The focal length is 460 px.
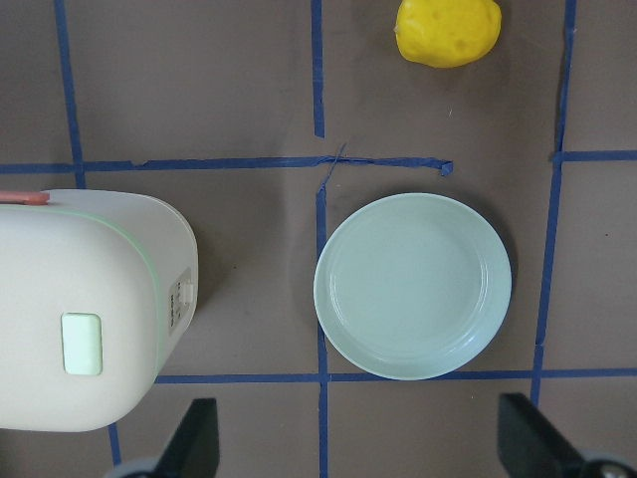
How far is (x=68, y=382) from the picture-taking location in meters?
0.317

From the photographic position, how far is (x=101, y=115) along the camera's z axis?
45.5 centimetres

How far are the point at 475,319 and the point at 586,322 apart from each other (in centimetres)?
12.6

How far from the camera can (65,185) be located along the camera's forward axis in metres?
0.472

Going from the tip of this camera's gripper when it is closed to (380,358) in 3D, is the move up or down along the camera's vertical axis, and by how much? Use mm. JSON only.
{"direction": "down", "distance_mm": 72}

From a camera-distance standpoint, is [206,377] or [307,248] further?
[206,377]

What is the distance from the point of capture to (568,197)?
471mm

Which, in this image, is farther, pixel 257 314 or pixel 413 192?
pixel 257 314

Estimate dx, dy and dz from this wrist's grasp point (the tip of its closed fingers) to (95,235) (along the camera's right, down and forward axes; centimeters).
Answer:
(-16.6, -6.0, 15.1)

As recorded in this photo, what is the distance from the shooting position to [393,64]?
0.444 metres

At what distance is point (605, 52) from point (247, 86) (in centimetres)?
34.7

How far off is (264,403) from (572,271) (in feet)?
1.210

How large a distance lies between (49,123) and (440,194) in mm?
400

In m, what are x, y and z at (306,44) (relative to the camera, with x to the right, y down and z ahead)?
(-0.018, -0.183, 0.440)

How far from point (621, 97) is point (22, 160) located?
1.974 ft

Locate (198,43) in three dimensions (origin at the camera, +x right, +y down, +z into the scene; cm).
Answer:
(-12.1, -18.5, 44.0)

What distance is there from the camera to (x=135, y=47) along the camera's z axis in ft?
1.448

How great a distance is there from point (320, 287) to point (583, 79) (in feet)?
1.080

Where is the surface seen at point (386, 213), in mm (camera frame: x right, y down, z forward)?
(62, -22, 462)

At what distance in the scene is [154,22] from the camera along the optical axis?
436 millimetres

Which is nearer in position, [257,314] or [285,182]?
[285,182]

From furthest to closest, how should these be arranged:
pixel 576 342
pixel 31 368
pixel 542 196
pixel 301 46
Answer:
1. pixel 576 342
2. pixel 542 196
3. pixel 301 46
4. pixel 31 368

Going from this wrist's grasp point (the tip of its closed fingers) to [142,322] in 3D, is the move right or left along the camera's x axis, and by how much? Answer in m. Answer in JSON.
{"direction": "left", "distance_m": 0.139}

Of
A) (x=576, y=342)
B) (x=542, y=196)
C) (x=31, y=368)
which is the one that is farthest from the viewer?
(x=576, y=342)

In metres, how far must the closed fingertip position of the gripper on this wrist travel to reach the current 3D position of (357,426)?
0.406

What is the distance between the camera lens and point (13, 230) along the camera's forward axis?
0.301 m

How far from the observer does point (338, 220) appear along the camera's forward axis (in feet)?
1.570
